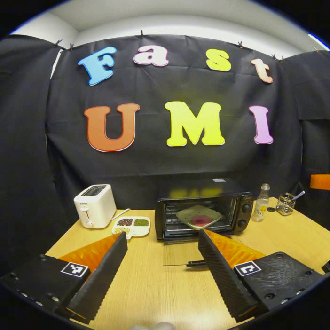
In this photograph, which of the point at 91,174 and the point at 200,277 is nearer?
the point at 200,277

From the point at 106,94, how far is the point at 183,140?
533 millimetres

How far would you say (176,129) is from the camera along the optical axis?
2.591ft

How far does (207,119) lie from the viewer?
79.7cm

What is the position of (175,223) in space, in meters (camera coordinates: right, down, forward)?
(0.039, 0.246, 0.513)

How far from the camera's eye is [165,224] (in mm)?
468

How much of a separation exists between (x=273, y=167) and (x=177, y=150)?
68.1 centimetres

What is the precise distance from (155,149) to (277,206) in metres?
0.735

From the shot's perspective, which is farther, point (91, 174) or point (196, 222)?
point (91, 174)

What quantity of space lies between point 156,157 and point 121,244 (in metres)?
0.681

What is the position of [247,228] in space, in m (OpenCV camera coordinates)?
(0.341, 0.292, 0.499)

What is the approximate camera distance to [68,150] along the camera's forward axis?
2.281 ft

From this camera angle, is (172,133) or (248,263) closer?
(248,263)

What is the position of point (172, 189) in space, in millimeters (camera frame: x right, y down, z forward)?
(28, 100, 531)

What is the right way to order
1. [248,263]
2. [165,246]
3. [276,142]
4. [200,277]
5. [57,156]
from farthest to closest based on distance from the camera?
[276,142] > [57,156] > [165,246] > [200,277] > [248,263]

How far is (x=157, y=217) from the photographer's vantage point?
17.71 inches

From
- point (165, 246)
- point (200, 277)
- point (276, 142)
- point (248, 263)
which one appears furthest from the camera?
point (276, 142)

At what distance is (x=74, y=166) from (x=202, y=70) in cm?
99.7

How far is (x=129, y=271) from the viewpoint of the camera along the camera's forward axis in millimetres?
323

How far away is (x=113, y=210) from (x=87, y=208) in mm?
179

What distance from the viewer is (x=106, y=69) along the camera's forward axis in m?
0.692

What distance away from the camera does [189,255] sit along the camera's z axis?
0.398 meters

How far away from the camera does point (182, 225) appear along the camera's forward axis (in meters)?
0.501
